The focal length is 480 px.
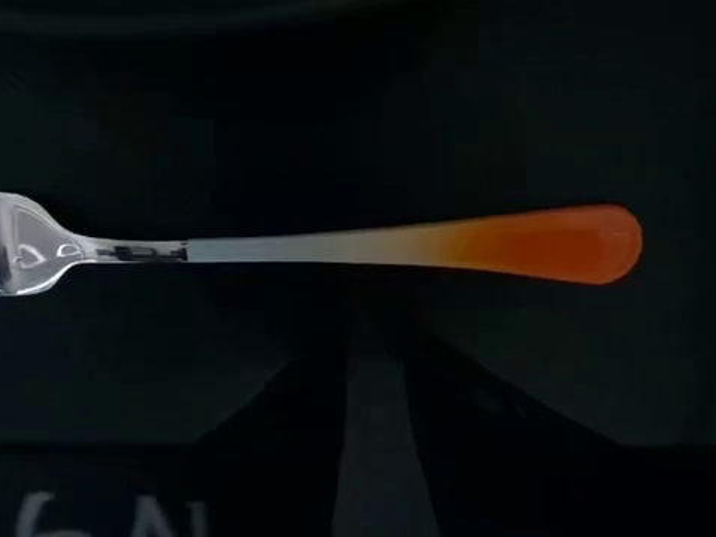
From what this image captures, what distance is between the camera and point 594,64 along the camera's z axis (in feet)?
0.346

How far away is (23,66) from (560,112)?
0.353 feet

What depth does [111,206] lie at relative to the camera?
0.316 ft

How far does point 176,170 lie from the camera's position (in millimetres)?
97

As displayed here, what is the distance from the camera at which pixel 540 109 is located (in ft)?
0.348

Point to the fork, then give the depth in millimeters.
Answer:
[245, 248], 103 millimeters

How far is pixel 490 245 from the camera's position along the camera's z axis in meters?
0.111

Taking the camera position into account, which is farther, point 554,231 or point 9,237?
point 554,231

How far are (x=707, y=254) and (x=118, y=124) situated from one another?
0.455ft

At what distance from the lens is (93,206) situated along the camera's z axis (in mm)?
96

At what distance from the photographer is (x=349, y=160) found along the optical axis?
0.335ft

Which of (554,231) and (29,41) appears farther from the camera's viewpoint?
(554,231)

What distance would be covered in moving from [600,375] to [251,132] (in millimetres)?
104

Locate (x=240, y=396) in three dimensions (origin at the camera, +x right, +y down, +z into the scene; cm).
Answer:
(-2.8, 3.0, 11.4)

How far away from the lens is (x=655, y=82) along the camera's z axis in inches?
4.29

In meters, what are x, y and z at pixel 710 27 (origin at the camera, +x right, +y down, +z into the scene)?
(0.075, -0.051, 0.105)

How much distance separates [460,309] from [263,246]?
48mm
